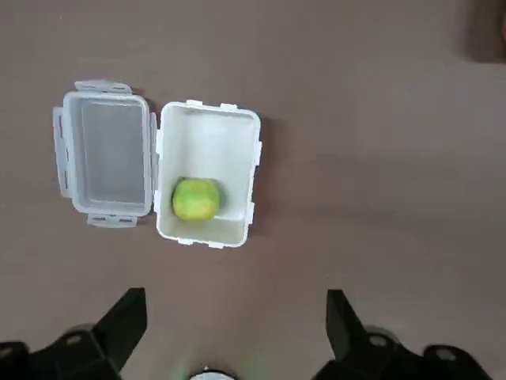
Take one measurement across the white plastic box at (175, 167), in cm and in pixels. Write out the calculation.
Physical size ≈ 37.5 cm
Edge pixels: (55, 145), (252, 182)
Size in the image = √((252 − 55)² + (182 − 145)²) = 200 px
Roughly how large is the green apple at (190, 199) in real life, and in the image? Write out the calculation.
Physical size ≈ 7.8 cm
Edge pixels: (172, 199), (219, 199)
Size in the image = 219 − 172 = 47 px
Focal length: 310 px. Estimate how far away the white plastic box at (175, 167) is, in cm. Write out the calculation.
Depth = focal length × physical size / size in the image = 310 × 37.5 / 200 = 58.1 cm
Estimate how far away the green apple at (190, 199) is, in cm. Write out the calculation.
Depth = focal length × physical size / size in the image = 310 × 7.8 / 47 = 51.4 cm
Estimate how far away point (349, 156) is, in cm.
56.5
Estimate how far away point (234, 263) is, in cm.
62.5
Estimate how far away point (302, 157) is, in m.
0.569
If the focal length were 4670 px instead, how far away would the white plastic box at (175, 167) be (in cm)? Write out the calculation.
Depth = focal length × physical size / size in the image = 4670 × 37.5 / 200 = 875.6 cm
